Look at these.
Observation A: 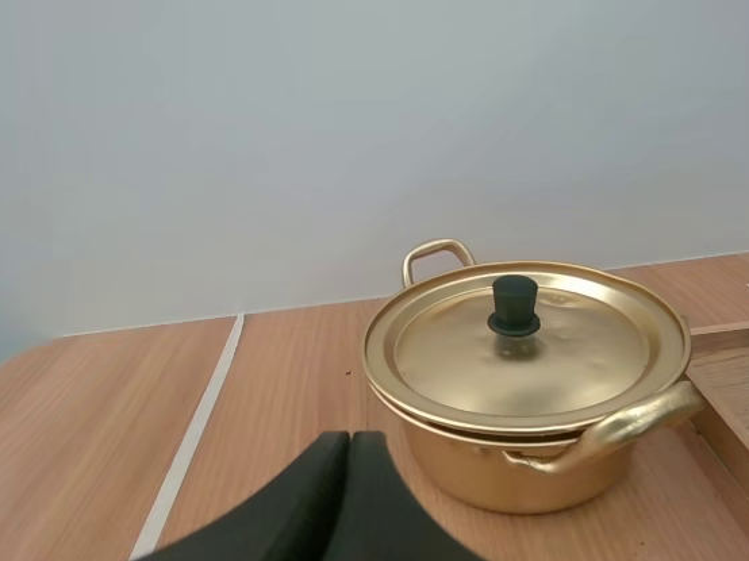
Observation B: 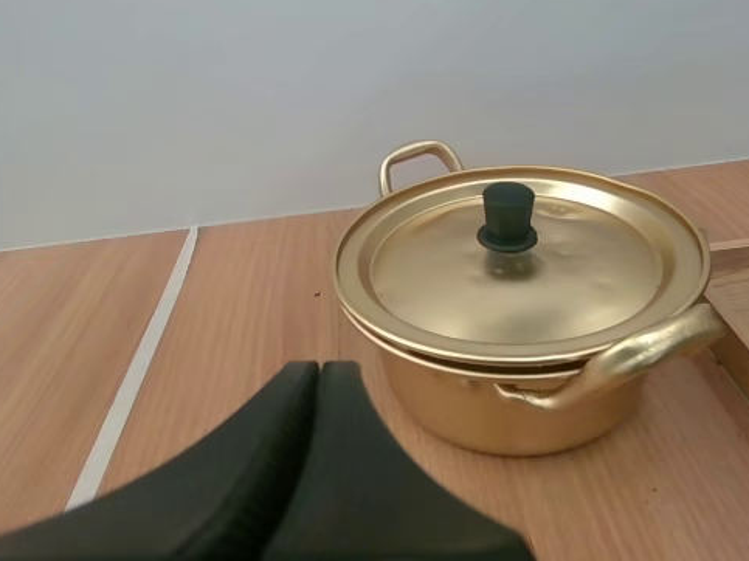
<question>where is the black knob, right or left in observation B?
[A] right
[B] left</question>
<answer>A</answer>
